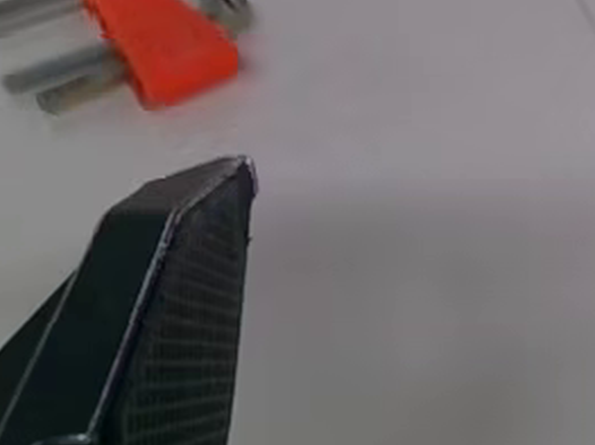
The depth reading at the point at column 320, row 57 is 248 mm.
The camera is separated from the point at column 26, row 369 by 66 mm.
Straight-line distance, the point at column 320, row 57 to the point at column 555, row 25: 92 mm.
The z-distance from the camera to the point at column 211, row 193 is 84 mm.
